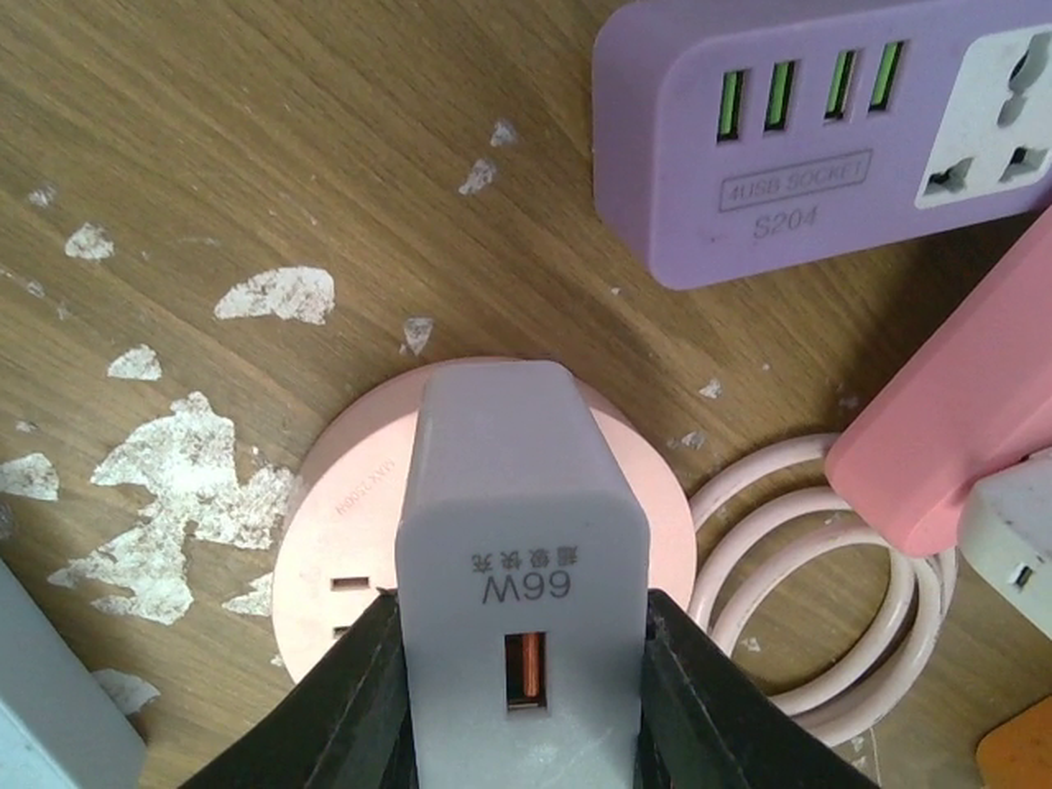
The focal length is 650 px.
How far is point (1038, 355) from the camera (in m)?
0.137
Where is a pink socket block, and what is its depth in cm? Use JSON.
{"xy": [965, 410], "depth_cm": 14.6}
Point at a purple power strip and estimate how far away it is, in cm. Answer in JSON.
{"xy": [720, 188], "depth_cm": 12.2}
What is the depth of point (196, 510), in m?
0.158
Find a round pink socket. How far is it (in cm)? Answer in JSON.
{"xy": [346, 508], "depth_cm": 13.6}
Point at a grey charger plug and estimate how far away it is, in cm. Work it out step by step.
Pixel: (523, 533)
Opposite edges: (398, 575), (646, 575)
Size in pixels = 646 − 398 = 248 px
Actual size ≈ 2.7 cm
Depth = focal length × actual size / size in pixels = 650 × 2.7 / 248 = 7.1 cm
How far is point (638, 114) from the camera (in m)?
0.116
